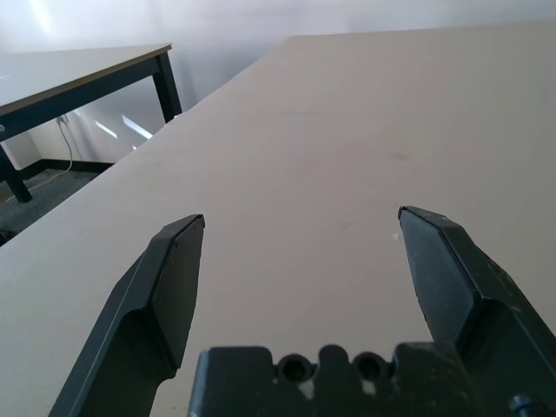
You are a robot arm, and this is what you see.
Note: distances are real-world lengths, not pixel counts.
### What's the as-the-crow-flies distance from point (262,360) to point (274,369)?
0.003 metres

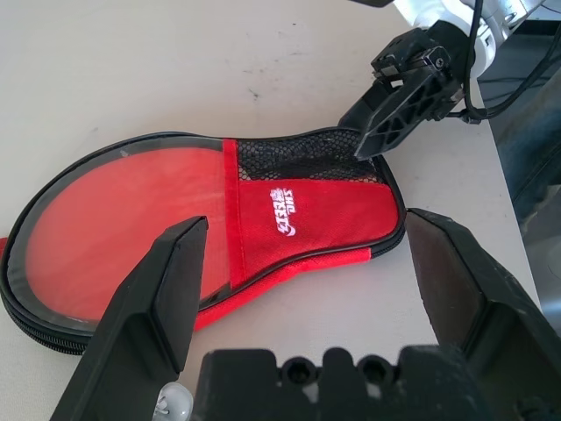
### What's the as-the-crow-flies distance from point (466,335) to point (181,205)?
0.233 metres

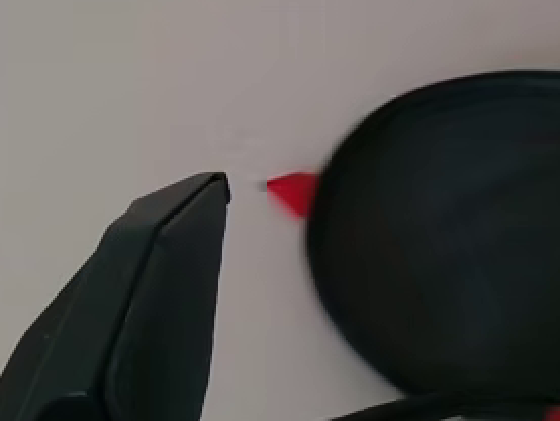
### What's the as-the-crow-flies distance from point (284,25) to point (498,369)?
0.241 metres

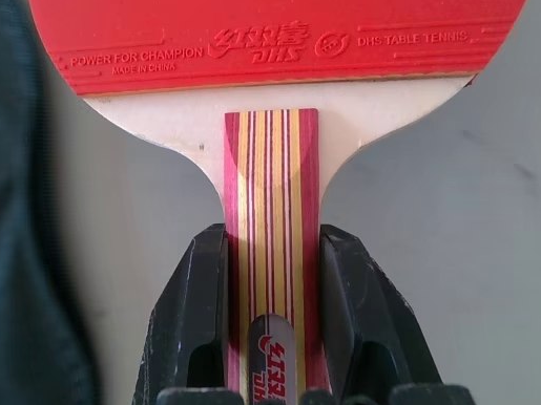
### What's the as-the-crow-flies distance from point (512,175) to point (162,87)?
0.124 metres

